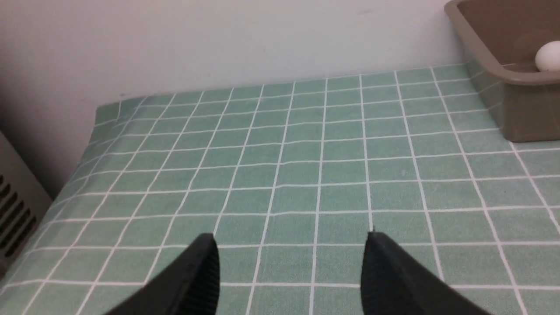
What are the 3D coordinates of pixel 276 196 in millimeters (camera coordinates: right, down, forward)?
(-5, 33, 384)

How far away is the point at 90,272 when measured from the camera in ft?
1.112

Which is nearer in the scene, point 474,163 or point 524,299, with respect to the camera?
point 524,299

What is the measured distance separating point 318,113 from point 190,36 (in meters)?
0.219

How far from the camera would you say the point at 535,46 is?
0.499 metres

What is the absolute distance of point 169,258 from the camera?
340mm

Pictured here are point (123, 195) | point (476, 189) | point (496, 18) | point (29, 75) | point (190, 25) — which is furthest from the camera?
point (29, 75)

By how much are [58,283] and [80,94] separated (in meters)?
0.371

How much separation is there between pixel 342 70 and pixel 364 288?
494 mm

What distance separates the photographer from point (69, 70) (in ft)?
1.945

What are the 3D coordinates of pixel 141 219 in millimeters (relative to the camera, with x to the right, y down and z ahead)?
(-136, 55, 383)

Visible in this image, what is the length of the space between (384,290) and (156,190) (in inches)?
14.04

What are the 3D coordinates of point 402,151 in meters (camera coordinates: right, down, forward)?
(0.125, -0.011, 0.410)

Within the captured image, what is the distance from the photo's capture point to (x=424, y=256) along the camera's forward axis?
30.5 cm

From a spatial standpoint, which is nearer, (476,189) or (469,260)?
(469,260)

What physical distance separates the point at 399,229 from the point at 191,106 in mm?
345

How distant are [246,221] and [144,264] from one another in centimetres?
9.5

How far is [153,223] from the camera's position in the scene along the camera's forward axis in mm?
377

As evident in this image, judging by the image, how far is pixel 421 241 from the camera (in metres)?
0.316

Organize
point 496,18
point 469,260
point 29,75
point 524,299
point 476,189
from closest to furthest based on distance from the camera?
point 524,299 < point 469,260 < point 476,189 < point 496,18 < point 29,75

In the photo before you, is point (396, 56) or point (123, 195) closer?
point (123, 195)

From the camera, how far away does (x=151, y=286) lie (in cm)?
8.5

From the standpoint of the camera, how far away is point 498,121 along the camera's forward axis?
40.8 centimetres
